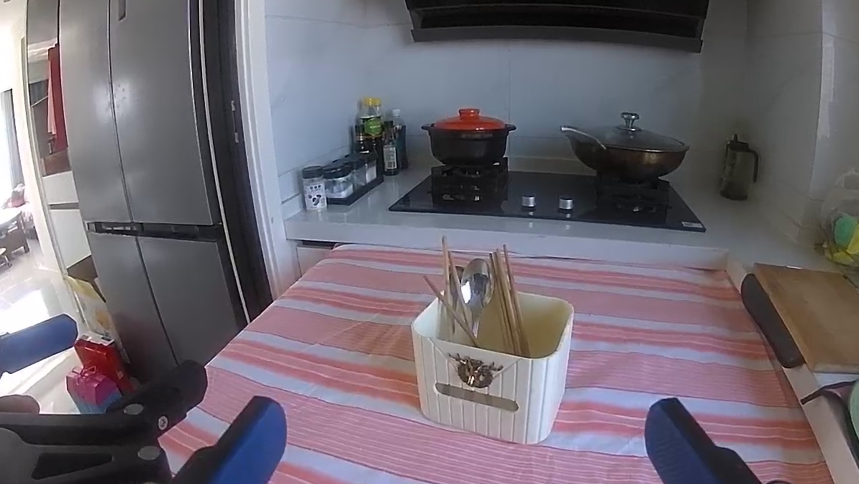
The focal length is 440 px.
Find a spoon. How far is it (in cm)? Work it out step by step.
Position in the image: (477, 285)
Endpoints: (473, 258), (480, 320)
Apparent span = sqrt((480 - 473)^2 + (320 - 258)^2) = 62 px
True span ≈ 7.6 cm
Distance = focal length * true span / apparent span = 440 * 7.6 / 62 = 53.9 cm
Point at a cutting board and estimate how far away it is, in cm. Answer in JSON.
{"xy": [837, 334], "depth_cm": 47.8}
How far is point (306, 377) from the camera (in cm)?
58.1
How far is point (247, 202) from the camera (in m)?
0.950
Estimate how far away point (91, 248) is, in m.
1.256
